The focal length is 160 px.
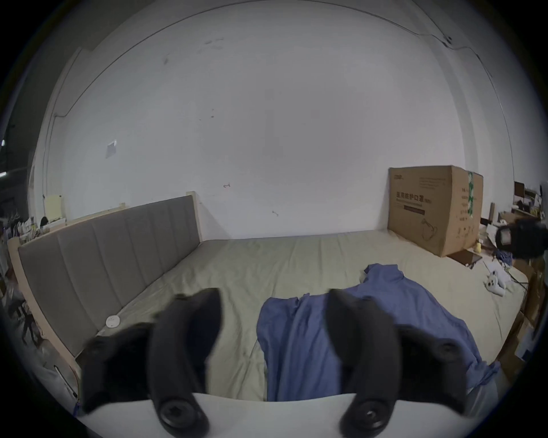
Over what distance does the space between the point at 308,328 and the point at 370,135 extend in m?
1.27

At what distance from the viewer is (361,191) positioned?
42.70 inches

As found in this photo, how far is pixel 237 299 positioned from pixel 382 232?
1093 mm

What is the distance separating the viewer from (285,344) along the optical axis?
30.9 centimetres

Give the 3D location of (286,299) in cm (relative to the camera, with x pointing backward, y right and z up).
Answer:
(-48.6, 3.9, -25.9)

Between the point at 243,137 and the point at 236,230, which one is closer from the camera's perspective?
the point at 243,137

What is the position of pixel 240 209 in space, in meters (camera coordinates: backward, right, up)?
(-1.143, -0.240, 0.074)

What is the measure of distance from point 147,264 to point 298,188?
3.278 feet

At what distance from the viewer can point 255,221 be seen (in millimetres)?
1159

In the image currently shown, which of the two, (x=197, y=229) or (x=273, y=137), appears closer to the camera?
(x=273, y=137)

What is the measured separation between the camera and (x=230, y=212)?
115.0 centimetres

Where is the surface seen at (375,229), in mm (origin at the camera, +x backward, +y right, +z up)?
(-1145, 813, -76)

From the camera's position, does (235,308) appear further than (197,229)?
No

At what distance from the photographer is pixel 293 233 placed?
1.17m

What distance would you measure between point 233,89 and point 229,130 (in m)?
0.35

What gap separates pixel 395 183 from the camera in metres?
0.99

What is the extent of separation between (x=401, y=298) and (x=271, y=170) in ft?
3.31

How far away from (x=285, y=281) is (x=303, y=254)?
0.826 ft

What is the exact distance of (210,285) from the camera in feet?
1.90

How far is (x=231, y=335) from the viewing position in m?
0.35

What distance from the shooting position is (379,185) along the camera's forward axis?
1066mm
